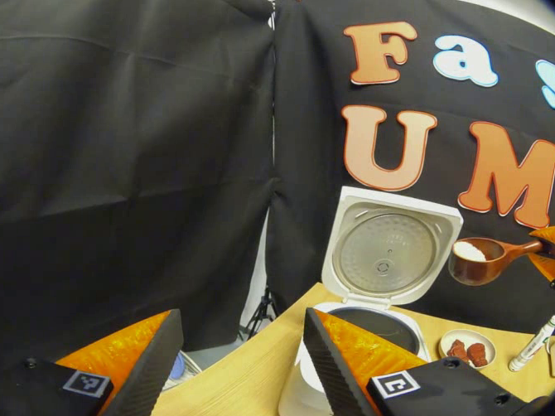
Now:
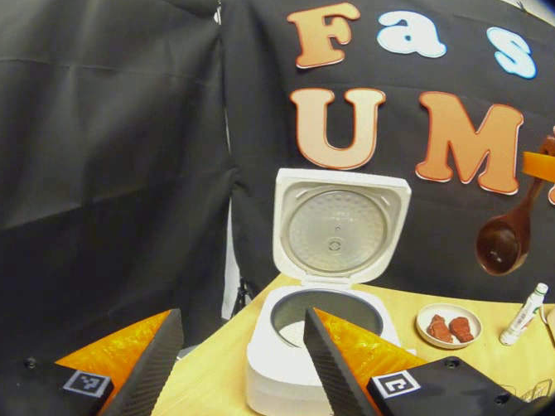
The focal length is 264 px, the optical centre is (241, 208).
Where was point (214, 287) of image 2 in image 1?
[239, 295]
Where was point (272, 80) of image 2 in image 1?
[324, 93]
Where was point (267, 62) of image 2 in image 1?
[320, 74]
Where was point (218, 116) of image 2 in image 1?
[266, 123]
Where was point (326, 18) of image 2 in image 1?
[383, 35]
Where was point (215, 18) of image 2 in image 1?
[270, 23]
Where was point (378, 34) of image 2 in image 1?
[433, 57]
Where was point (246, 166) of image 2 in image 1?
[288, 176]
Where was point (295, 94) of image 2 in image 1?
[346, 110]
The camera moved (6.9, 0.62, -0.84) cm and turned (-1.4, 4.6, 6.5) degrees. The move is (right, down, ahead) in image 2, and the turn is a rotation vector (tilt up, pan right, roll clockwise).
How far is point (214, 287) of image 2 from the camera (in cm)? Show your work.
Same point in image 1: (239, 295)
Lens distortion: too large to triangulate
Estimated depth: about 123.9 cm
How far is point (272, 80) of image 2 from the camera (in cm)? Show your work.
Same point in image 1: (324, 93)
Lens distortion: too large to triangulate
Estimated depth: about 95.4 cm
